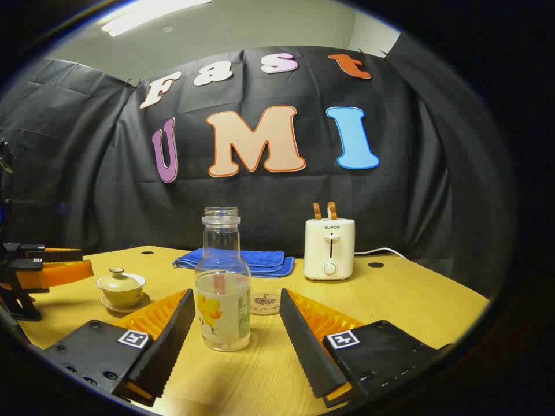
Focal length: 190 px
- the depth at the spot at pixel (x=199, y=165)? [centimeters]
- Maybe 60.6 cm.
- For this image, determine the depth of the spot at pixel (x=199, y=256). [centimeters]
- Roughly 49.4 cm from the viewpoint.
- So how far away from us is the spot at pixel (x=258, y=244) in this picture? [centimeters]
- Maybe 57.9 cm.
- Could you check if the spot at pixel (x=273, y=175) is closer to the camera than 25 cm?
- No
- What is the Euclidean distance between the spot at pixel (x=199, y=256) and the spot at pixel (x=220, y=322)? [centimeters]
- 41.7 cm
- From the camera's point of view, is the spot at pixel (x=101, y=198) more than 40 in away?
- No
